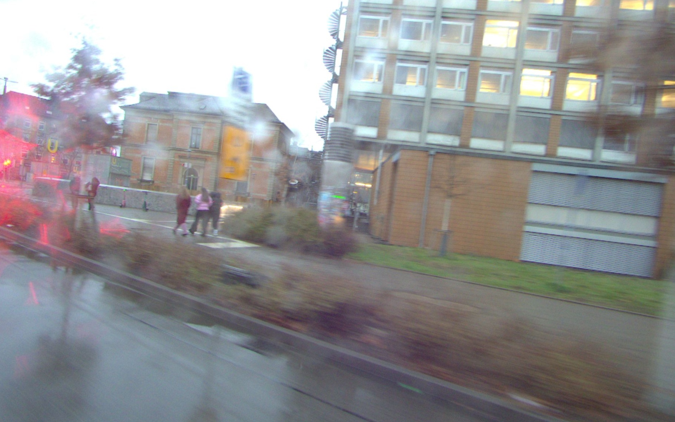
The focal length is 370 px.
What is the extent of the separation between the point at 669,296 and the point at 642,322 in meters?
3.77

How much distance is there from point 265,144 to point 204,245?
6.56 ft

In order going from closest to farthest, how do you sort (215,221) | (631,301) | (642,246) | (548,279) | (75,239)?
(215,221) → (75,239) → (631,301) → (548,279) → (642,246)

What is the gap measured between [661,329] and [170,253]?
9467mm

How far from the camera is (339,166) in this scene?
40.1ft

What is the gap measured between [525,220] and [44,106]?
18.9m

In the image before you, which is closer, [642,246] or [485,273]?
[485,273]

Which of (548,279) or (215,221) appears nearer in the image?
(215,221)

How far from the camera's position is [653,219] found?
17346 mm

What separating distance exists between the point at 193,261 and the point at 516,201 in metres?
16.1

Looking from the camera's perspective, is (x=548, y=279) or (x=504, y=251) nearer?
(x=548, y=279)

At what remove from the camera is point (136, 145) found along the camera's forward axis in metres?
45.4

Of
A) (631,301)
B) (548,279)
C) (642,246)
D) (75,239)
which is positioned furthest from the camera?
(642,246)

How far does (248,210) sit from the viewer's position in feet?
21.4

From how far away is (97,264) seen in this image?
22.7 feet

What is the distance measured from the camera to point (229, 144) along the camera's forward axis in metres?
6.25

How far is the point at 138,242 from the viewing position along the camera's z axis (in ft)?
24.0

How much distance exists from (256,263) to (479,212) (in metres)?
14.4

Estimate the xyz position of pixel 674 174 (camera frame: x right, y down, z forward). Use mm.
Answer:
(3329, -339, 3663)

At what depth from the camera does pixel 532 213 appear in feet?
59.6

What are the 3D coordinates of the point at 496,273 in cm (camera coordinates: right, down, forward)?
(478, 182, 1105)

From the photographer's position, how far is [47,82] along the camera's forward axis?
905 cm

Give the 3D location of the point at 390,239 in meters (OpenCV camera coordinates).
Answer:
(2.76, 1.42, 19.04)
